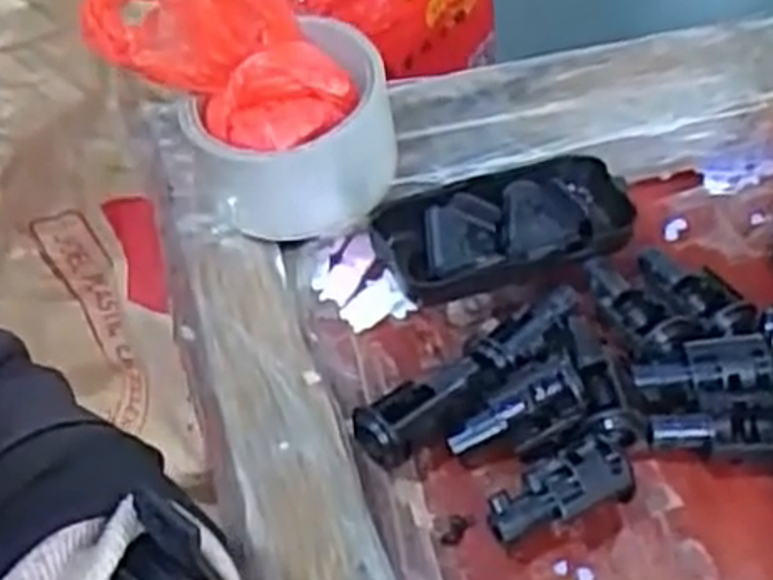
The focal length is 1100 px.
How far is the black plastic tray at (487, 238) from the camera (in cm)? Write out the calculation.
Edges: (388, 262), (626, 192)
Real span ≈ 10.7 cm
Span in the image = √((626 - 388)² + (262 - 192)²) = 248 px
Distance = focal length · real span / span in the image = 1100 · 10.7 / 248 = 47.5 cm
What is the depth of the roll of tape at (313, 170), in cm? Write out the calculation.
Edges: (205, 189), (382, 59)
Real span ≈ 9.5 cm
Span in the image = √((382 - 205)² + (189 - 59)²) = 220 px
Distance = focal length · real span / span in the image = 1100 · 9.5 / 220 = 47.5 cm
